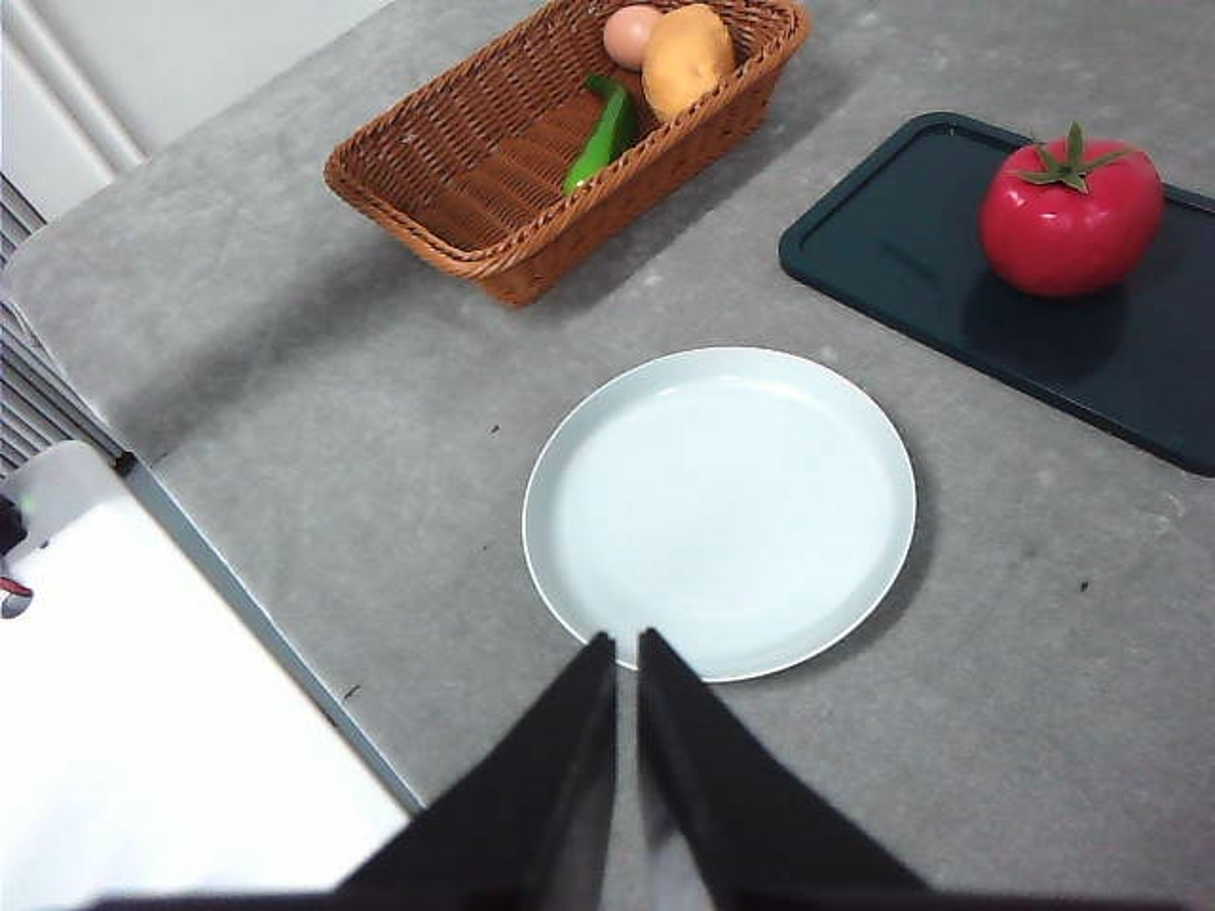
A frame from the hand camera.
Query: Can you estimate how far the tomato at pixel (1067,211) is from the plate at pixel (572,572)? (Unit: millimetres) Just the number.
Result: 286
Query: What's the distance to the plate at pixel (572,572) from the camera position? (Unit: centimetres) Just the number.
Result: 40.9
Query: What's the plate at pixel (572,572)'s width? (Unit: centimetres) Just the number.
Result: 18.4
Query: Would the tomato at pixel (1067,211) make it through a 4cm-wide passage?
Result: nope
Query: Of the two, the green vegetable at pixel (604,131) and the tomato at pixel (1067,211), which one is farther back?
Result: green vegetable
